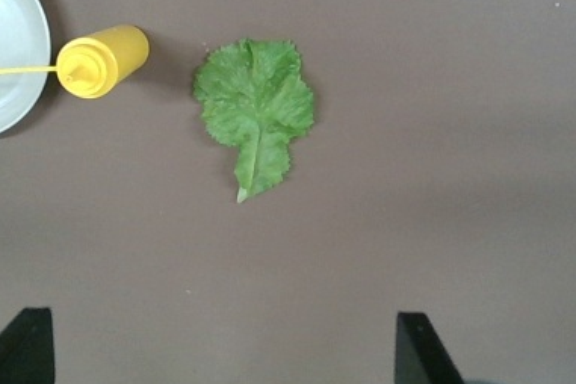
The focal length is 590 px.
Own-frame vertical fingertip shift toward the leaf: up
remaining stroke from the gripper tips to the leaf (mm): 424
